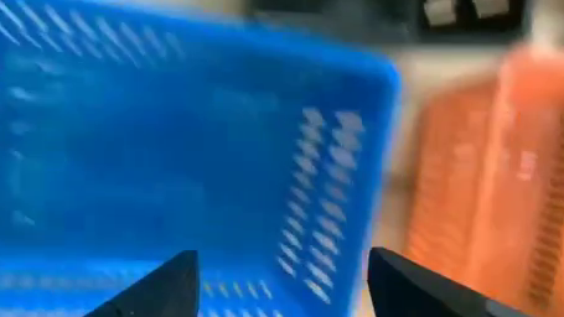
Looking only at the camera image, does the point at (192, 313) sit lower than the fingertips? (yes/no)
Yes.
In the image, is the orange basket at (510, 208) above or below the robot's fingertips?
The orange basket at (510, 208) appears above the robot's fingertips in the image.
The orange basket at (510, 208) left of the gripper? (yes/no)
no
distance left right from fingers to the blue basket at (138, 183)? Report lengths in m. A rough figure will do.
Maybe 0.06 meters to the left.
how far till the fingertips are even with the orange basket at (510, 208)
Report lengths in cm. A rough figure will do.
About 13 centimeters, forward only.
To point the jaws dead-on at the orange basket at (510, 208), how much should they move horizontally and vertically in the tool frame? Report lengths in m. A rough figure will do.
Move the gripper 0.14 meters to the right and 0.03 meters down.
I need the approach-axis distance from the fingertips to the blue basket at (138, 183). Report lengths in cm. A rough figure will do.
Close to 8 centimeters.
